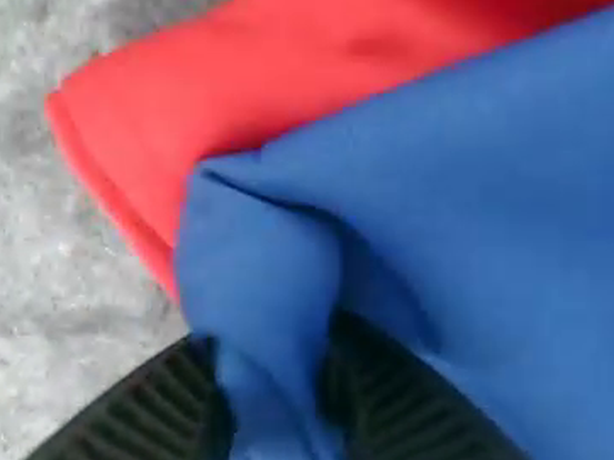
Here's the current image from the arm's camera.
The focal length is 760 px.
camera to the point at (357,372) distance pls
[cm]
10.9
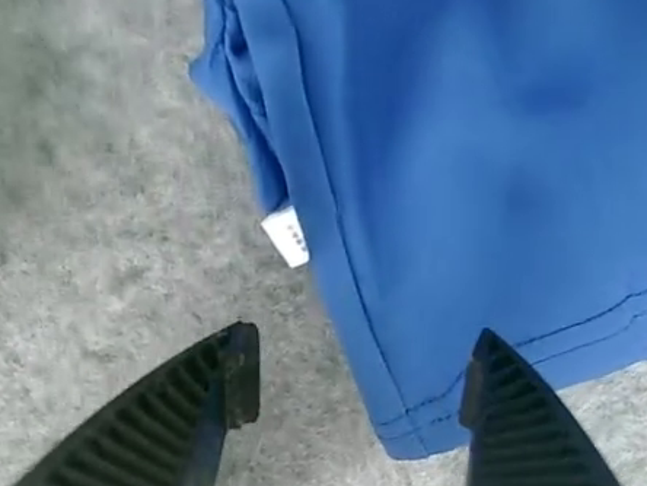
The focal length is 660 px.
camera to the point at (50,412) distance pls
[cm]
24.1
